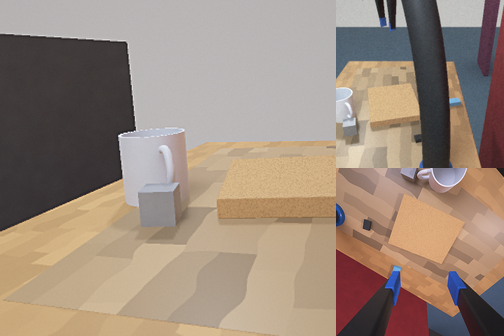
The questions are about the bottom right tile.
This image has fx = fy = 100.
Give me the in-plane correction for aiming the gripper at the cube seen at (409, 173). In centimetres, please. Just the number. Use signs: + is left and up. [4, 19]
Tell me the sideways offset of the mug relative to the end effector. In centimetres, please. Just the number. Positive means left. -7
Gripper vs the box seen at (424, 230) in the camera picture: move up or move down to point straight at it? up
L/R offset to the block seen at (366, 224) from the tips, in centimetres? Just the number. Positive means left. 20
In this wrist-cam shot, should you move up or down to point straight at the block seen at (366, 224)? up
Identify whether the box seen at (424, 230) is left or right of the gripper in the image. right
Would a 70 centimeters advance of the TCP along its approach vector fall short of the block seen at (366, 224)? no
